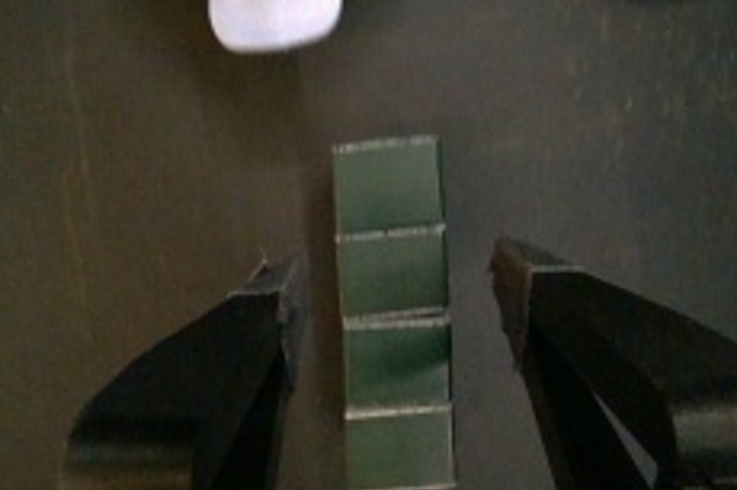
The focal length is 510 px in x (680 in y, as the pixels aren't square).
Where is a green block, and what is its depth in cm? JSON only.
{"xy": [382, 184], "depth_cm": 14.3}
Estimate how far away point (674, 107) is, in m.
0.189
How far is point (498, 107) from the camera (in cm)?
18.9
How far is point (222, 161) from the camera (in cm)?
18.9
